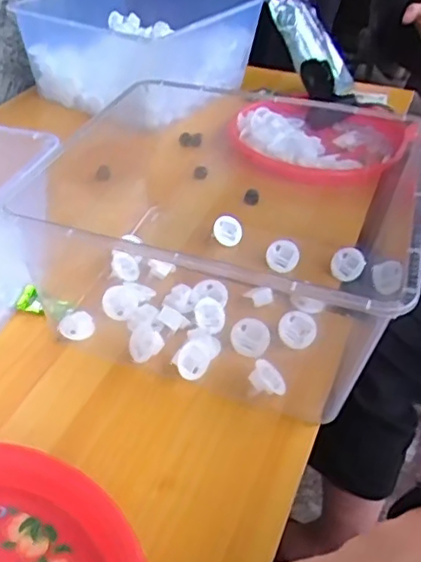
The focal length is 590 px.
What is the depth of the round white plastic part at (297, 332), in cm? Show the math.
Edges: (277, 330), (317, 330)
Real size ≈ 3.4 cm
Size in the image = 317 - 277 = 40 px
Distance = focal length * real size / size in the image = 590 * 3.4 / 40 = 50.1 cm
